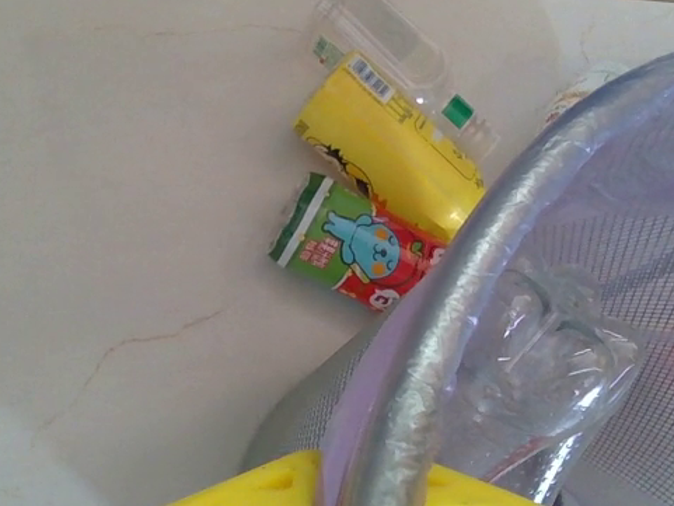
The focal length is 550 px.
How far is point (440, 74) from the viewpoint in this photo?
15.84 inches

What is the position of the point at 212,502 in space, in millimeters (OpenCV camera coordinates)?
(-17, 33, 72)

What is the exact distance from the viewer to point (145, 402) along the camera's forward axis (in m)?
0.31

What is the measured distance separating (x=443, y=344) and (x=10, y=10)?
413mm

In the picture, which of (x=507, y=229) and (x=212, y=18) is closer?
(x=507, y=229)

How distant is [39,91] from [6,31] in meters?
0.05

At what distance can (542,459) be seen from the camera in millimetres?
207

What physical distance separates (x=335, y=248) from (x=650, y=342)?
0.565 ft

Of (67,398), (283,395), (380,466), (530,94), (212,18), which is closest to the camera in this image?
(380,466)

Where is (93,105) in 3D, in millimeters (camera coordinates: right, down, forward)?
(-161, -97, 366)

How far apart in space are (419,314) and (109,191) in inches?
12.47

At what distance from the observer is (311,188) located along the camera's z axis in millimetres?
329

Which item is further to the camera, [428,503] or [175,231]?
[175,231]

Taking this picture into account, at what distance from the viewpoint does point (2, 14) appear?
36.7 cm

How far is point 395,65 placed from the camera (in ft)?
1.27

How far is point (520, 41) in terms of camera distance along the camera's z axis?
1.713 ft

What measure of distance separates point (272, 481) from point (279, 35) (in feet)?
1.34

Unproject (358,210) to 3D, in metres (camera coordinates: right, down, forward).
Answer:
(0.013, -0.025, 0.332)

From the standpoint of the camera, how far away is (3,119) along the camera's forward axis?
1.127ft

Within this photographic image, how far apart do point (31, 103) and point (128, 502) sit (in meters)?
0.25

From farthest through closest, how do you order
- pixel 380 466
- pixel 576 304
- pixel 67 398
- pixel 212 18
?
pixel 212 18, pixel 67 398, pixel 576 304, pixel 380 466

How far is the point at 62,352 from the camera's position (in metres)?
0.31

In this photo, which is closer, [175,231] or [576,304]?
[576,304]
